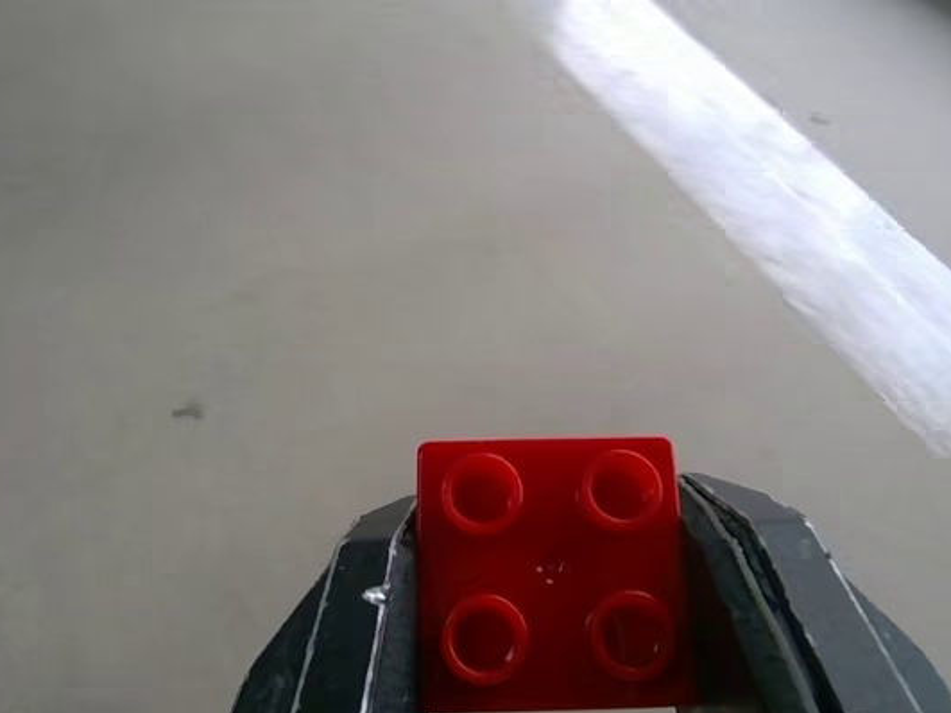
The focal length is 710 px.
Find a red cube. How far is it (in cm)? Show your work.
Position in the image: (550, 574)
Edges: (551, 439), (558, 710)
Size in the image = √((558 − 551)² + (710 − 439)²) = 271 px
Real size ≈ 3.1 cm
Distance = focal length × real size / size in the image = 710 × 3.1 / 271 = 8.1 cm
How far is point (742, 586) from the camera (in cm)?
6.8
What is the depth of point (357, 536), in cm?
7.8
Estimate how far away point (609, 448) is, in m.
0.085
